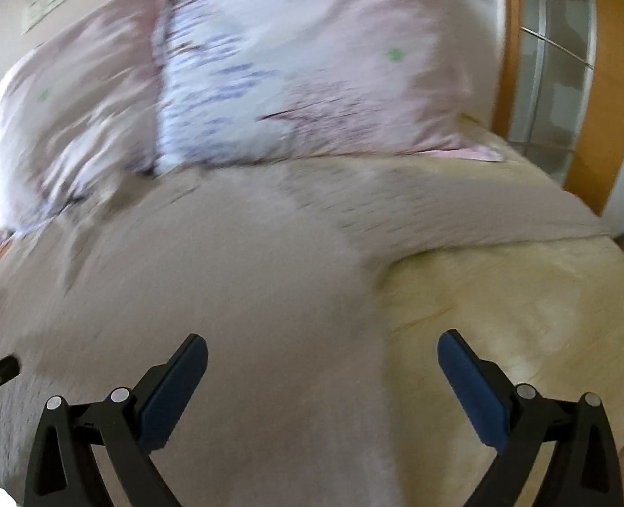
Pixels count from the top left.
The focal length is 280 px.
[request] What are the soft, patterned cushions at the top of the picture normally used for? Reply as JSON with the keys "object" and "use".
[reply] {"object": "pillow", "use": "supporting the head while resting or sleeping"}
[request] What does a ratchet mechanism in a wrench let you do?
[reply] It lets you keep turning a fastener in one direction without taking the wrench off and repositioning it.
[request] Looking at this photo, what's the depth of the spot at pixel (487, 394) (centimeters)? Roughly is fine. Answer in a sentence.
[reply] From the viewpoint of this photo, the spot at pixel (487, 394) is 6 cm away.
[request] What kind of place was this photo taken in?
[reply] It looks like a bedroom in a home.
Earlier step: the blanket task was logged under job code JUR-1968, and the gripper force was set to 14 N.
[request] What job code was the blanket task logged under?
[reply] JUR-1968
[request] What is the true 3D distance from the yellow bedspread at (527, 314) to the spot at pixel (166, 116) (centimeters)? Roughly is fine. Answer in a sentence.
[reply] The yellow bedspread at (527, 314) and the spot at pixel (166, 116) sit about 43 cm from each other.
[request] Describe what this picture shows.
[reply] A black gripper with blue pads is held over a bed with a yellowish cover, a beige blanket and pale patterned pillows, with a wood-framed glass panel behind it.
[request] What is the distance between the camera and the yellow bedspread at (527, 314) (centimeters)? Roughly is fine. Answer in a sentence.
[reply] Looking through the camera, the yellow bedspread at (527, 314) is about 15 cm away.
